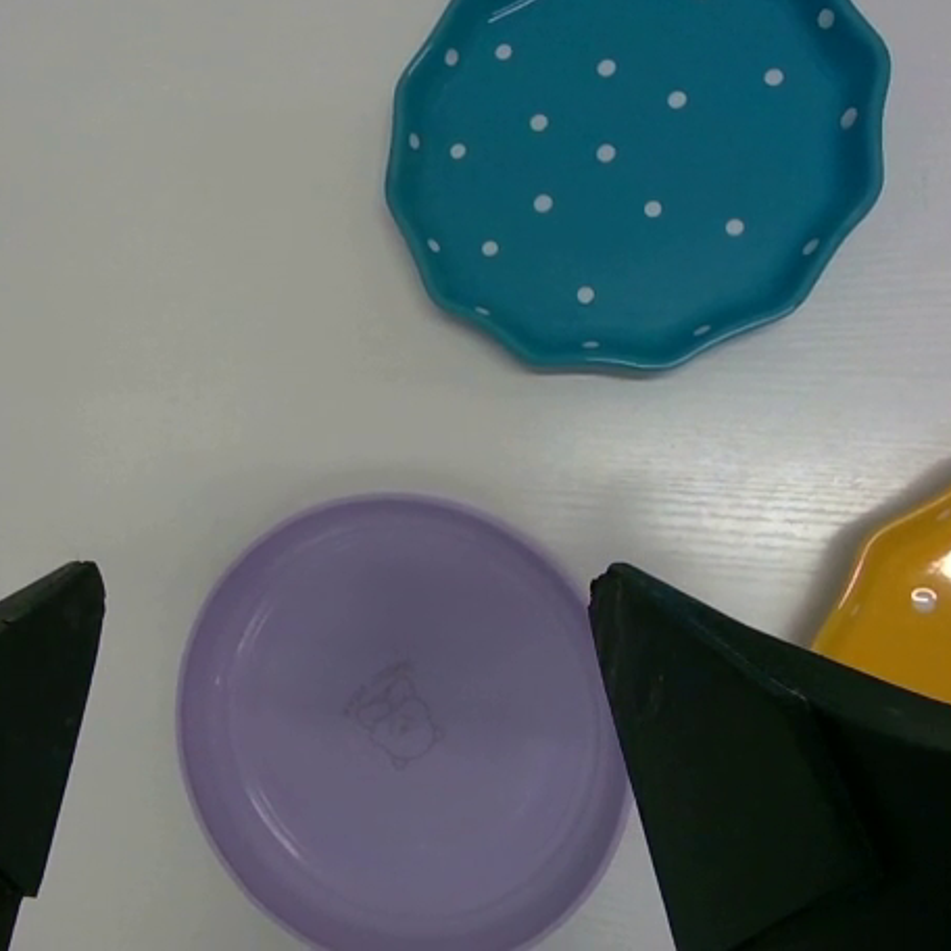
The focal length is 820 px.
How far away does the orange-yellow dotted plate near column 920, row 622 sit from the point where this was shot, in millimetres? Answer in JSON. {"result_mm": 303}
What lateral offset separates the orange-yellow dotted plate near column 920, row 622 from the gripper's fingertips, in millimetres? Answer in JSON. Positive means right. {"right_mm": 213}
